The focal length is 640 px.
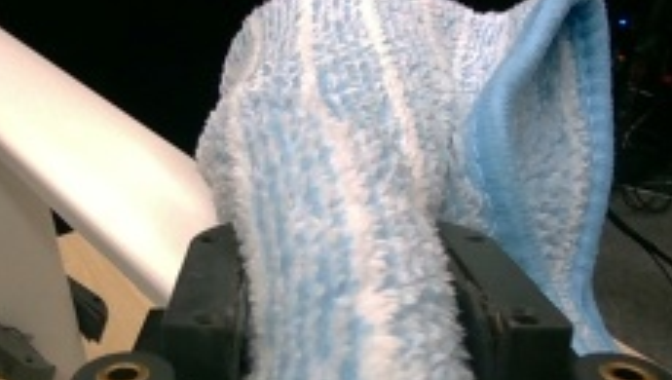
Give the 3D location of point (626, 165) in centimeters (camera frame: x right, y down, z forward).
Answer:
(90.7, -7.3, 208.5)

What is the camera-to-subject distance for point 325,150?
0.300 feet

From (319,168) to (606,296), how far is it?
172.0 centimetres

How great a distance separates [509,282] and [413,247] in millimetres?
13

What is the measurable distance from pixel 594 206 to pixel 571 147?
13mm

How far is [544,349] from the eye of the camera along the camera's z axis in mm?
72

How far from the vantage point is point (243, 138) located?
98 mm

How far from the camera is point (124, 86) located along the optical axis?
136.2 cm

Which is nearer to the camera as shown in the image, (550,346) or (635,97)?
(550,346)

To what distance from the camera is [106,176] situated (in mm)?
148

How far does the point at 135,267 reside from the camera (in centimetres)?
12.1

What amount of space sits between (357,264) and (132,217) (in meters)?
0.070

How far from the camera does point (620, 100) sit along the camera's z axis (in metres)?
2.060

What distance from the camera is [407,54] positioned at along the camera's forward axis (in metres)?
0.117

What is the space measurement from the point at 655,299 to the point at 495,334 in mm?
1782

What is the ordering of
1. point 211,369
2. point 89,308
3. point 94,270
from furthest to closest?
point 94,270
point 89,308
point 211,369

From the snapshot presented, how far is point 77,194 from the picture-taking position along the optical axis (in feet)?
0.465

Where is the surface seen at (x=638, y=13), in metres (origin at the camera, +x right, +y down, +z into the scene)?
(0.902, -0.527, 2.025)

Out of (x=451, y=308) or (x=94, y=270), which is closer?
(x=451, y=308)

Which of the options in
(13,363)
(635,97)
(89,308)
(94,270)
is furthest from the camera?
(635,97)

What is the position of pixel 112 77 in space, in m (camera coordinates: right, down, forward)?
(-0.478, -0.240, 1.336)

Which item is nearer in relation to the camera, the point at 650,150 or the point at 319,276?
the point at 319,276
